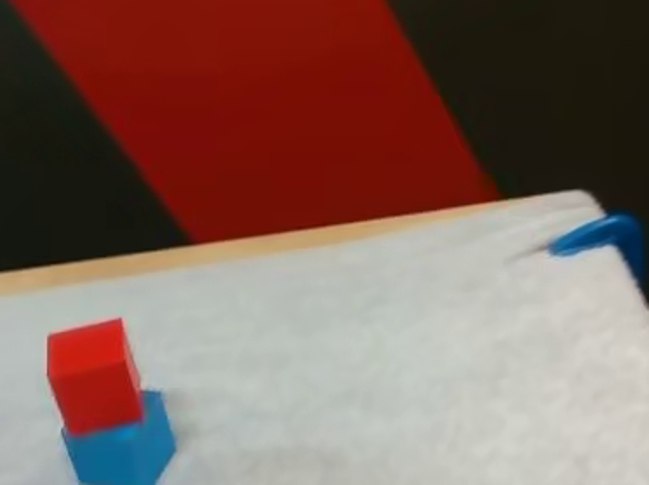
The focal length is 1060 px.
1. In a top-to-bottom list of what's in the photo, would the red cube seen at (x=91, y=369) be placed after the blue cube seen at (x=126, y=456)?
No.
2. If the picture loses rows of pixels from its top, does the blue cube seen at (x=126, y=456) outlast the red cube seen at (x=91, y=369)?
Yes.
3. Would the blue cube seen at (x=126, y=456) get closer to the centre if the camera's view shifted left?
Yes.
